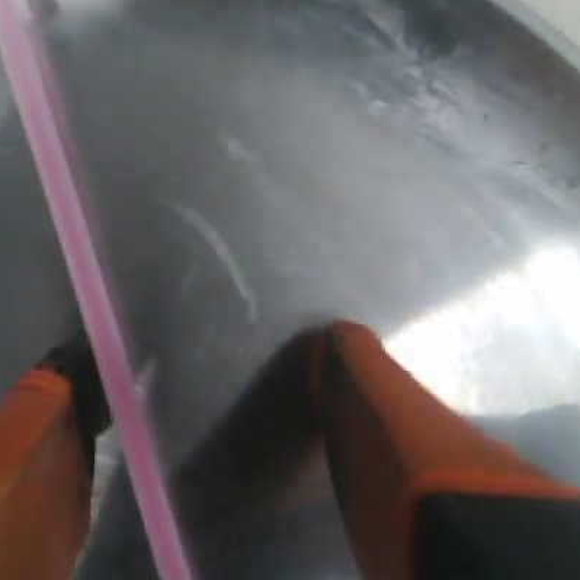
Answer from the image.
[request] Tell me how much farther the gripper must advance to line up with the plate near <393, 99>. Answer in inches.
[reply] 1.1 in more.
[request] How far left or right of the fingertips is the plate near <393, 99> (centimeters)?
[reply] Approximately 3.5 cm right.
